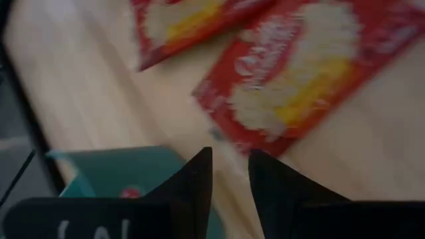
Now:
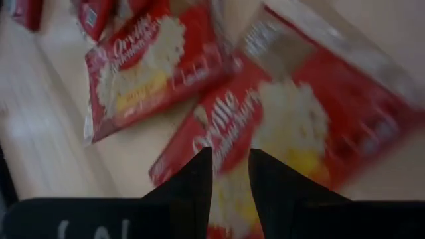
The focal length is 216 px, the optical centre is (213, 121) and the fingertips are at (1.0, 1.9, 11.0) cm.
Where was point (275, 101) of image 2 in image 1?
[318, 18]
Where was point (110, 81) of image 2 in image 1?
[158, 15]
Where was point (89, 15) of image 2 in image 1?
out of view
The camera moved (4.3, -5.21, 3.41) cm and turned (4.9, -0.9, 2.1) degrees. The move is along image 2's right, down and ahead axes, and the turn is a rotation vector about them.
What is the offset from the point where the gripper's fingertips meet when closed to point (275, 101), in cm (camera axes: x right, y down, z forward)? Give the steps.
In image 1: (318, 18)
Lens distortion: small
With the camera's turn undone = (318, 18) rotated by (-4.9, 0.9, -2.1) degrees = (315, 35)
Disparity in y = 35 − 101 = -66 px
Pixels from centre = 35 − 121 = -86 px
Depth = (focal length × move down − pixels from centre × move ahead) ÷ disparity = (216 × (-5.21) − (-86) × 3.41) ÷ (-66) = (-1125.36 − (-293.26)) ÷ (-66) = -832.1 ÷ (-66) = 12.6 cm
Right of the camera = (x − centre x) × depth ÷ focal length = (275 − 213) × 12.6 ÷ 216 = 3.6 cm
Down from the camera = (y − centre y) × depth ÷ focal length = (101 − 121) × 12.6 ÷ 216 = -1.2 cm
Offset = (right, down, depth) − fingertips = (3.6, -1.2, 12.6) − (1.0, 1.9, 11.0) = (2.6, -3.1, 1.6) cm
Is that point where the fingertips would close? no
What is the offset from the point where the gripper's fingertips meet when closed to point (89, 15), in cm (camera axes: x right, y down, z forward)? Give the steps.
In image 1: out of view, so can't triangulate
Depth ≈ 20.9 cm
Right of the camera ≈ -12.2 cm
Down from the camera ≈ -10.4 cm
Offset = (right, down, depth) − fingertips = (-12.2, -10.4, 20.9) − (1.0, 1.9, 11.0) = (-13.2, -12.3, 9.9) cm
Is that point where the fingertips would close? no
